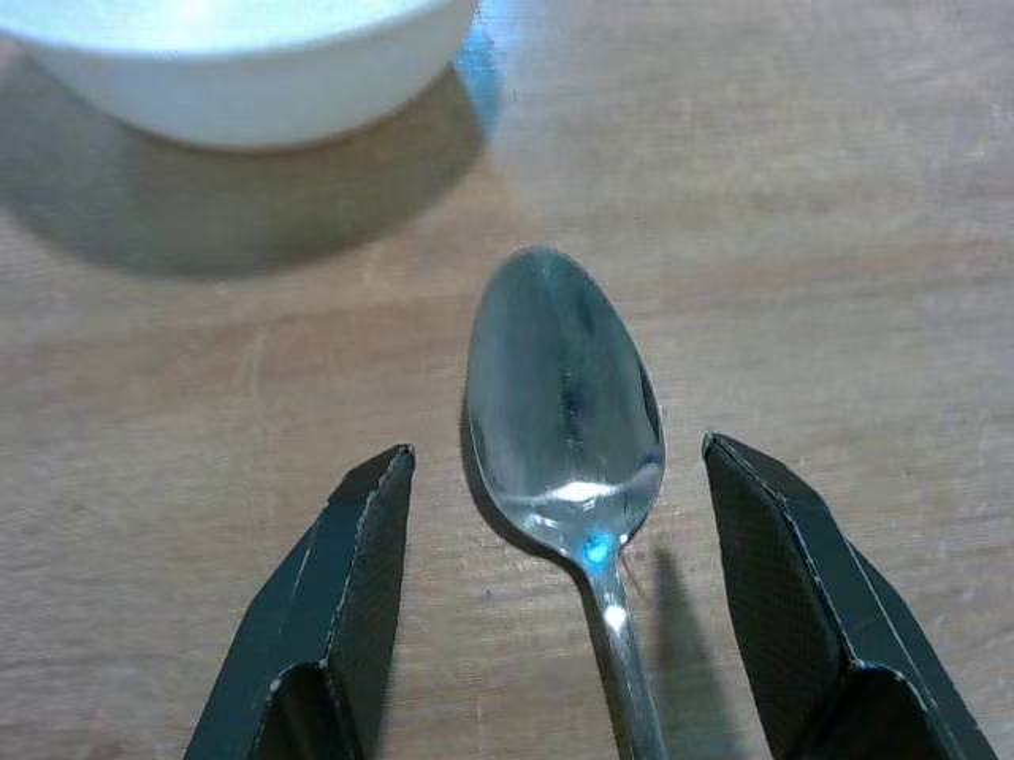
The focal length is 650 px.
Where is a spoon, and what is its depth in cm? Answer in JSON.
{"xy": [561, 407], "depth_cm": 12.1}
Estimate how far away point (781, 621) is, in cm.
7.6
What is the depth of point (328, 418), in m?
0.126
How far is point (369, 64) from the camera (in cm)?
14.5
